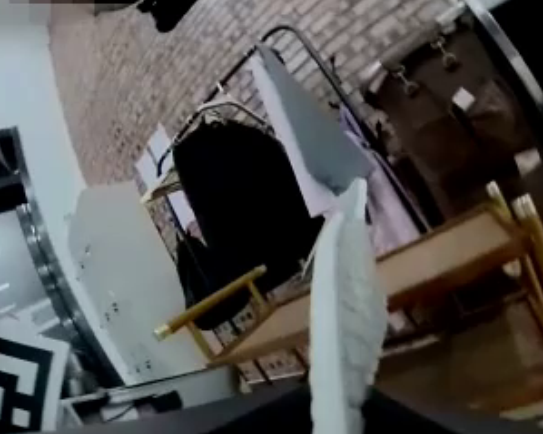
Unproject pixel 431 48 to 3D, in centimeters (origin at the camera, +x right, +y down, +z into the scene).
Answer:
(31.4, -37.1, 47.1)

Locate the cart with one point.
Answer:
(431,264)

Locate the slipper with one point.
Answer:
(345, 325)

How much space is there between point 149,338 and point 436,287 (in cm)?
180.9

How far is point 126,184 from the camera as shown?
1938 mm

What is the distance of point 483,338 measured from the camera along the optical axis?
40.0 cm

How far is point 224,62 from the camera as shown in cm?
133.6

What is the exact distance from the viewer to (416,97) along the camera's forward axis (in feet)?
1.738

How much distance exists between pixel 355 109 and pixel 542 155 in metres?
0.548

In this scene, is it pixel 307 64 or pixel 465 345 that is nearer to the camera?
pixel 465 345

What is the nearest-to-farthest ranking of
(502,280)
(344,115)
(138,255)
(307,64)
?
1. (502,280)
2. (344,115)
3. (307,64)
4. (138,255)

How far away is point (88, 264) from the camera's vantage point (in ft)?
5.358

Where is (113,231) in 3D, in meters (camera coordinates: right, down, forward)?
(-1.045, 0.078, 1.775)

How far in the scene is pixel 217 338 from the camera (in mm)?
1797

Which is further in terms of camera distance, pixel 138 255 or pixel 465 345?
pixel 138 255

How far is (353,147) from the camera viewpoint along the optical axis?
62.2cm

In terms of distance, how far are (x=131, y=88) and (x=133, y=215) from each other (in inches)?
34.09

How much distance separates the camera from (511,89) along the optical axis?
0.402 m

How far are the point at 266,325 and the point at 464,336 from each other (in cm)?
46.6
